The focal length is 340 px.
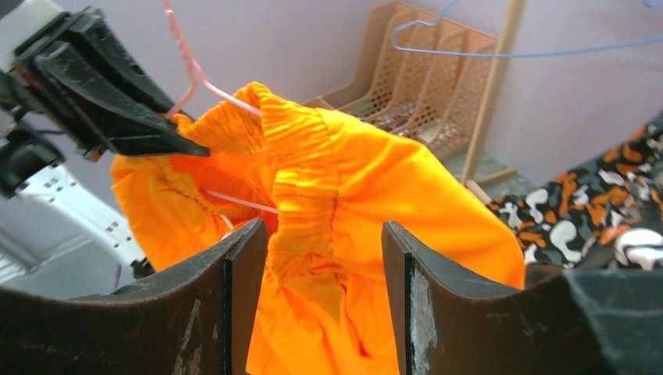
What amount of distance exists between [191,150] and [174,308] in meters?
0.241

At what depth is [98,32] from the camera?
23.8 cm

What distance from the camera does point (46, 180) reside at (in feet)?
1.595

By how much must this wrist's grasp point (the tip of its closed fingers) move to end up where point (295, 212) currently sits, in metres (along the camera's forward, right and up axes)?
(0.042, -0.018, 0.004)

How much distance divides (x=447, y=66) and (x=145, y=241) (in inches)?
27.69

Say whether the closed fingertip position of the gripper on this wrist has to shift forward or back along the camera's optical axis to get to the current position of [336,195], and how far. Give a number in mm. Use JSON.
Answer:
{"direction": "forward", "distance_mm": 45}

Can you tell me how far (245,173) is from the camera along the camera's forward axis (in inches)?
11.41

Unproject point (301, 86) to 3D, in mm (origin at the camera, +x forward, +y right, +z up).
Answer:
(871, -93, 256)

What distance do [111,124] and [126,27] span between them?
18.06 inches

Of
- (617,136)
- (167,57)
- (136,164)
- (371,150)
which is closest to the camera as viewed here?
(371,150)

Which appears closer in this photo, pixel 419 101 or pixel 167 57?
pixel 167 57

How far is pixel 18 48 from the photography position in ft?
0.697

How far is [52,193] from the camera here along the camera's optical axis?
48.3 cm

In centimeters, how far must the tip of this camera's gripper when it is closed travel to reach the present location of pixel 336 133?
6.3

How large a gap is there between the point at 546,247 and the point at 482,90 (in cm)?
40.7

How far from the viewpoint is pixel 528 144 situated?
0.749 meters

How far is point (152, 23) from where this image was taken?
0.616m

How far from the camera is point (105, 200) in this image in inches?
29.47

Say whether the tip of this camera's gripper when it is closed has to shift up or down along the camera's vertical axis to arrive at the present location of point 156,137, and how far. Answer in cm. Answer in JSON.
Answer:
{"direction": "up", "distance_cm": 5.8}

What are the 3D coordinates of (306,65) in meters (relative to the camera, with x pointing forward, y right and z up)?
(0.843, -0.077, 0.301)

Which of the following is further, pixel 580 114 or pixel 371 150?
pixel 580 114

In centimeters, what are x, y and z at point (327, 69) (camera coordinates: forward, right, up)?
(88.6, -2.5, 30.5)

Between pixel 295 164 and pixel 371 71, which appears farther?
pixel 371 71

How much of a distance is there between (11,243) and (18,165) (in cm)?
30.2

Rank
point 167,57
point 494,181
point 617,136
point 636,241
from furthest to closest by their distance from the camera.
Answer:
point 494,181
point 167,57
point 617,136
point 636,241

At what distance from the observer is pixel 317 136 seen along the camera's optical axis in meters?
0.191

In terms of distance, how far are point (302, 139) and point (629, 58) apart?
2.021 ft
